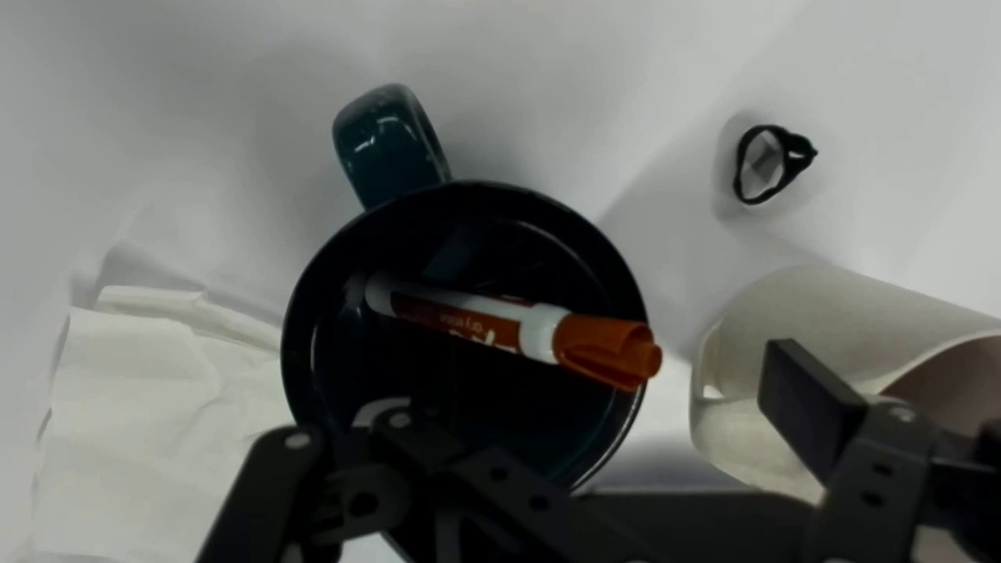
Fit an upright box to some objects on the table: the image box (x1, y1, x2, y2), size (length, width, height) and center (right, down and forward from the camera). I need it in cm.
- black ring: [733, 125, 819, 206], [3.3, 2.7, 1.6], [10.7, -4.8, 23.6] cm

